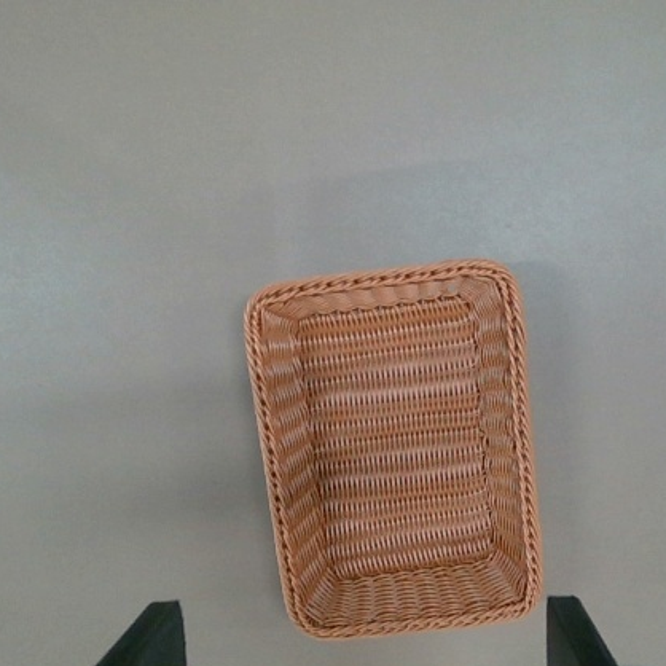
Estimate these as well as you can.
The basket located at column 391, row 373: how wide? Use centimeters. Round it. Answer in JSON.
Answer:
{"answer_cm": 24}
